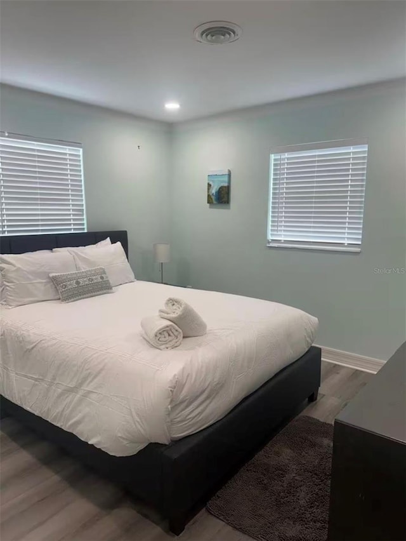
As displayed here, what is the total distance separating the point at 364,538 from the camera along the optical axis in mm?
1227

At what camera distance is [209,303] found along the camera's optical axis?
117 inches

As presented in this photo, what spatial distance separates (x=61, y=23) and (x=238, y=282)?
3023mm

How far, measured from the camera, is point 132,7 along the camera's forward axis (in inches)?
78.3

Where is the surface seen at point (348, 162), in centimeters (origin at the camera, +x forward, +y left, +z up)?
(355, -137, 102)

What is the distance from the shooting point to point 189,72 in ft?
9.64

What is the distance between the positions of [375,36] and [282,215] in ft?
6.36

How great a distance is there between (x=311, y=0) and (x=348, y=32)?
48cm

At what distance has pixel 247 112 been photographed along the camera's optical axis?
4109 mm

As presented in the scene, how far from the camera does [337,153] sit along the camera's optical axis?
3.61 meters

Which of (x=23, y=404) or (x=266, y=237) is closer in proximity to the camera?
(x=23, y=404)

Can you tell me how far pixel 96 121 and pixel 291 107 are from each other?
2036mm

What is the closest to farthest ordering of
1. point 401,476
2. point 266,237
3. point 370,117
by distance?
point 401,476, point 370,117, point 266,237

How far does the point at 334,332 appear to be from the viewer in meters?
3.79

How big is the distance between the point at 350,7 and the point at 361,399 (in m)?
1.98

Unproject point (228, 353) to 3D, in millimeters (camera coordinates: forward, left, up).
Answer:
(2053, -140, -451)

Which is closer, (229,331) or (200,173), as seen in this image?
(229,331)

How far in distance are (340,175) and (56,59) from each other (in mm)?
2604

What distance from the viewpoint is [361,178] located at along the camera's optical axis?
349 centimetres

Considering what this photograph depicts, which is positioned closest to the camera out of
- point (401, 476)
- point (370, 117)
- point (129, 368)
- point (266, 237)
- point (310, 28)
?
point (401, 476)

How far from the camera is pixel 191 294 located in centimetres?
325

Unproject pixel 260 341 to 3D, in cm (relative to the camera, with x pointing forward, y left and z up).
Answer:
(230, -35, -43)

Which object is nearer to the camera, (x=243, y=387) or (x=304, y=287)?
(x=243, y=387)
